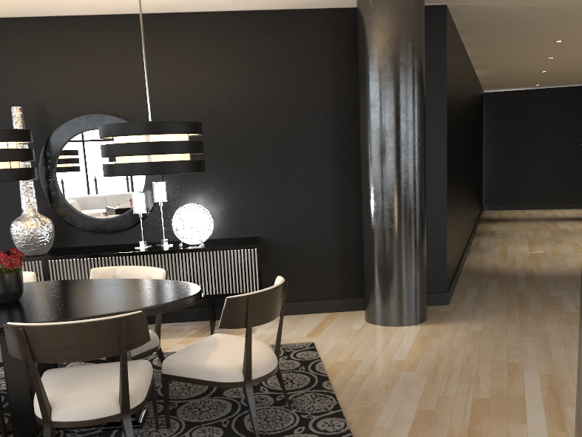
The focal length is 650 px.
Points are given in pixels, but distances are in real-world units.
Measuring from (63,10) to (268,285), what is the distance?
9.50 ft

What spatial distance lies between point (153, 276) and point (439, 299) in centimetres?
309

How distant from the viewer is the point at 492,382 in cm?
407

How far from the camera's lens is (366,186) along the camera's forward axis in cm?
559

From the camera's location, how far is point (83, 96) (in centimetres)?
586

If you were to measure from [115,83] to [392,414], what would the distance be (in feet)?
12.5

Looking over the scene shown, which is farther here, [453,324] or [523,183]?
[523,183]

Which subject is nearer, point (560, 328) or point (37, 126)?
point (560, 328)

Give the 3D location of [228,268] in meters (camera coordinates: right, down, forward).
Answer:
(-0.53, 0.42, 5.48)

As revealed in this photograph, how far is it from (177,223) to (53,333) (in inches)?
105

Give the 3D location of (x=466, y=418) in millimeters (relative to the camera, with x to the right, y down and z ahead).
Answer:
(979, 1111, 3534)

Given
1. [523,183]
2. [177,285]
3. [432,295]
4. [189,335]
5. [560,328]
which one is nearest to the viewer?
[177,285]

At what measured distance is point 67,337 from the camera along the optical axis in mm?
2870

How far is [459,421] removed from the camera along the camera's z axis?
3.49m

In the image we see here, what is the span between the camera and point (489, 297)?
21.3 feet

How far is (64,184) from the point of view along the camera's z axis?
589cm

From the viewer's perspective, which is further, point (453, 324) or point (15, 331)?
point (453, 324)

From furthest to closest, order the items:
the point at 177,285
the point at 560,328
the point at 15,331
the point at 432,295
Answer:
the point at 432,295 → the point at 560,328 → the point at 177,285 → the point at 15,331

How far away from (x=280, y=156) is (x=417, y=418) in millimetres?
3093

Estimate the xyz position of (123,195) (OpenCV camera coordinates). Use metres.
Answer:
(-1.50, -0.20, 5.94)

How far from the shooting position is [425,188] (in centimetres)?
561

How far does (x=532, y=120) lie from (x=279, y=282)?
519 inches

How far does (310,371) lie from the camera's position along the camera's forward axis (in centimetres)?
441
